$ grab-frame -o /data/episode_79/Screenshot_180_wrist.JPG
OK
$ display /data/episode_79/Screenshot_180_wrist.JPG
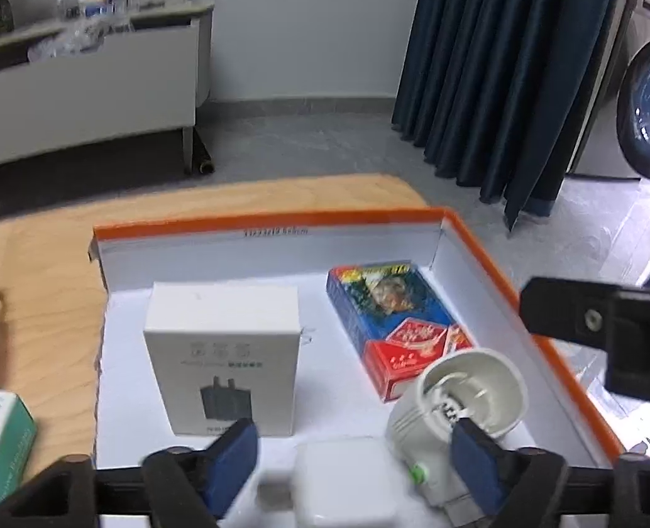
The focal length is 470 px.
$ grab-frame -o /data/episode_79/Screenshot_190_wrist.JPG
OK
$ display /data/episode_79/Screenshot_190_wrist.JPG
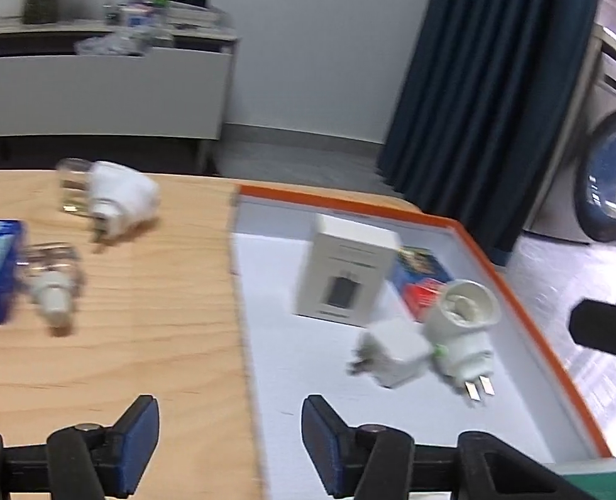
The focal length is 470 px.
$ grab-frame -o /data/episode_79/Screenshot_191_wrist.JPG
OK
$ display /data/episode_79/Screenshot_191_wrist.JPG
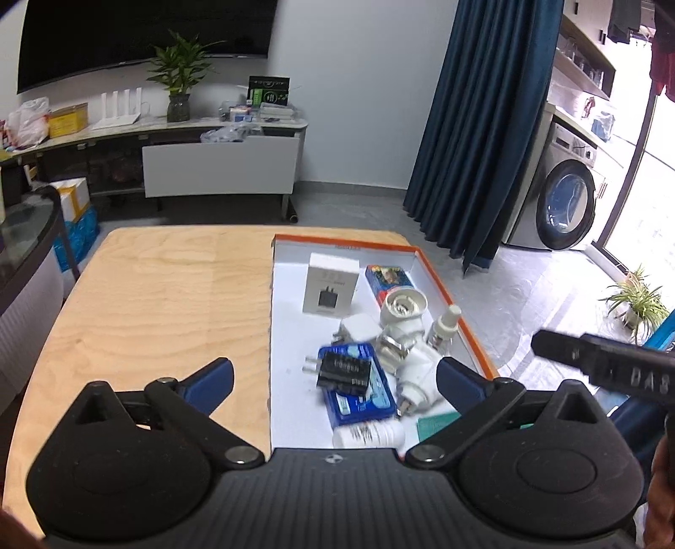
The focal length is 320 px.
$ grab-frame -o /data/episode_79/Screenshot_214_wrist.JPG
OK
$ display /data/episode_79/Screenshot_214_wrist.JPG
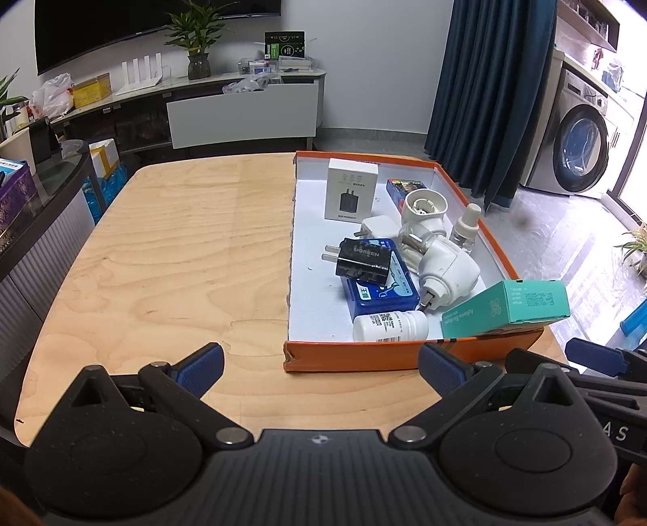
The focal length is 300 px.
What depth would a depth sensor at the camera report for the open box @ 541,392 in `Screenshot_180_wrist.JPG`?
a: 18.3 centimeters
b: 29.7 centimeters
a
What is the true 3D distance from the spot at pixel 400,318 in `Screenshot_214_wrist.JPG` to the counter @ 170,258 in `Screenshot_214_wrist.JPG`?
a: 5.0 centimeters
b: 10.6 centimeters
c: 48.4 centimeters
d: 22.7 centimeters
d
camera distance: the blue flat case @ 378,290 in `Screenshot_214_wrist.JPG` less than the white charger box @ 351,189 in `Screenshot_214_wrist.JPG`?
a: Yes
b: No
a
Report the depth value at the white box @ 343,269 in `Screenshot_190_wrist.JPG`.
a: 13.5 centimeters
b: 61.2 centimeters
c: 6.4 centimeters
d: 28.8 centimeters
d
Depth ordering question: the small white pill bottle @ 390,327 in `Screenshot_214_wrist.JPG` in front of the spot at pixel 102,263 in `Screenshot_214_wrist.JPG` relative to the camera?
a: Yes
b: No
a
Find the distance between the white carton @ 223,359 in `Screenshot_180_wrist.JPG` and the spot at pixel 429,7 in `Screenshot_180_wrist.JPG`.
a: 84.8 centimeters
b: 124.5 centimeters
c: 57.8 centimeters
b
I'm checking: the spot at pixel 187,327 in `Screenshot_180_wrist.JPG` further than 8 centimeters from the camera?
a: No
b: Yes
b
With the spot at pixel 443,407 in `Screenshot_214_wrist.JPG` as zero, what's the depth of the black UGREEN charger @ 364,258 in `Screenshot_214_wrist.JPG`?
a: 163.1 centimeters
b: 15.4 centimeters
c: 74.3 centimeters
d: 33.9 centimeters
b
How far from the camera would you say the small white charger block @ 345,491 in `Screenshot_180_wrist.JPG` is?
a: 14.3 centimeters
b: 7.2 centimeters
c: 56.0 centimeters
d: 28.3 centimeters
a
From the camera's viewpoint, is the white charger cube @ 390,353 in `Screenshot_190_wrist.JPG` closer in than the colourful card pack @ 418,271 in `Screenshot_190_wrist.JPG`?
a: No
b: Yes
b
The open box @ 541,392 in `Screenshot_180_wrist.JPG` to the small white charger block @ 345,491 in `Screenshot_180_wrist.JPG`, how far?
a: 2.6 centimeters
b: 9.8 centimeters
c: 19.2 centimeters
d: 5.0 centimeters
b
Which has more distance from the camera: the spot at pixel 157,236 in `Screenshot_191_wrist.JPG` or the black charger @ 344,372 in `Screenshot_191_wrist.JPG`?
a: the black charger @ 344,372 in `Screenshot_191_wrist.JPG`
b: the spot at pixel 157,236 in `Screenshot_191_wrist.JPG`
b
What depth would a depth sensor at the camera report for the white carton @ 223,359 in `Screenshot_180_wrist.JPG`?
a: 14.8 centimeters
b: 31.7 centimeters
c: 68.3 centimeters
a
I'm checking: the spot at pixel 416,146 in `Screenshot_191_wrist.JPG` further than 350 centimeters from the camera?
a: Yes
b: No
b
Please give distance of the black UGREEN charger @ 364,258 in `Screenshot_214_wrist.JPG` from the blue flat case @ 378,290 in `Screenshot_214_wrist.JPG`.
2.6 centimeters.
